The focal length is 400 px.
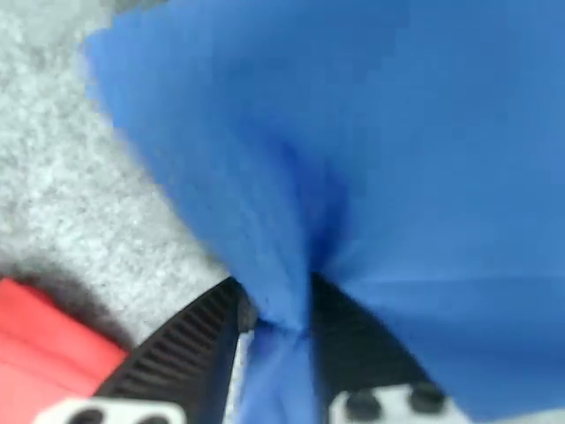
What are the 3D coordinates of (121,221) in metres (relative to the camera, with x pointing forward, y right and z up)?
(0.106, -0.042, -0.002)

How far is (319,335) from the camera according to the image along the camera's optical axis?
0.325 ft

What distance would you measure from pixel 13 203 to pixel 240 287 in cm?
6.3

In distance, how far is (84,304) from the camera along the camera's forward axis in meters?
0.12

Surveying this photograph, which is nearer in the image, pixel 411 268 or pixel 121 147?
pixel 121 147

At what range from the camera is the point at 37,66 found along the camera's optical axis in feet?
0.28

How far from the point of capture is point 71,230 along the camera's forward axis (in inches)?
4.18

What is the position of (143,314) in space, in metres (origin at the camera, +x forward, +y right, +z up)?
(0.123, -0.042, -0.031)

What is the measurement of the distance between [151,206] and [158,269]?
0.069ft

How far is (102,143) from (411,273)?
92 mm

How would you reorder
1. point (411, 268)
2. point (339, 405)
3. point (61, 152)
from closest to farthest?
point (339, 405)
point (61, 152)
point (411, 268)

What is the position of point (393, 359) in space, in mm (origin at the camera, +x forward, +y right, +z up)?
(88, 25, -32)

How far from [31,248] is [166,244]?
36 millimetres

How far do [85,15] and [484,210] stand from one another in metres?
0.11

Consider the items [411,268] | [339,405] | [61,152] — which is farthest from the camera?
[411,268]

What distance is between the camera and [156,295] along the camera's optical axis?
119mm

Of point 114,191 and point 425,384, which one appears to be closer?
point 425,384

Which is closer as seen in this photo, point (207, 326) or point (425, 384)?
point (425, 384)

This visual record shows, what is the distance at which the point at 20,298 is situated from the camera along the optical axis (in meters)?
0.10

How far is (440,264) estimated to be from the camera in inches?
4.63

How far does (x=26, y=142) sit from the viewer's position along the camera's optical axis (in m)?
0.09

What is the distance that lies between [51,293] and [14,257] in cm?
1.4

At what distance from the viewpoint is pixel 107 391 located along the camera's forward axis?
0.08 m
